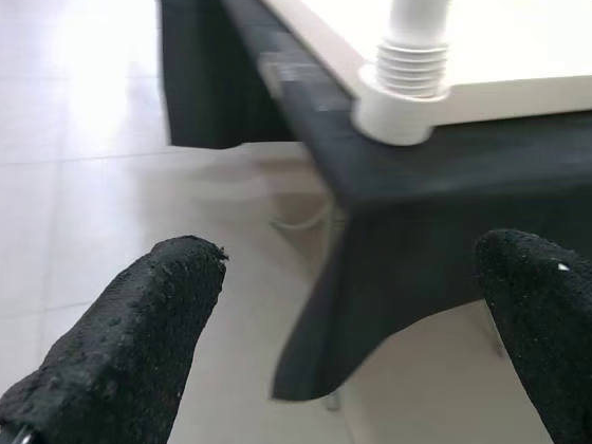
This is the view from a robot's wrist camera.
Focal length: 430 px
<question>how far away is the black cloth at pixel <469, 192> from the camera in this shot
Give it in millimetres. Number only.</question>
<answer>286</answer>
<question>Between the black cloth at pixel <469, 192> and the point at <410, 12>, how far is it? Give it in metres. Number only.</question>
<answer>0.123</answer>
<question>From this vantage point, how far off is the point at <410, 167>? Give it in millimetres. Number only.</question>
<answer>292</answer>
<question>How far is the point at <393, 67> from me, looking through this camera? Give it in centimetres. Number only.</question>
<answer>27.7</answer>
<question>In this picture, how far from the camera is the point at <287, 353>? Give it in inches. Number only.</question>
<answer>12.8</answer>
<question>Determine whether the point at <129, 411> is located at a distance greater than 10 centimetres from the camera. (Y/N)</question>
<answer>N</answer>
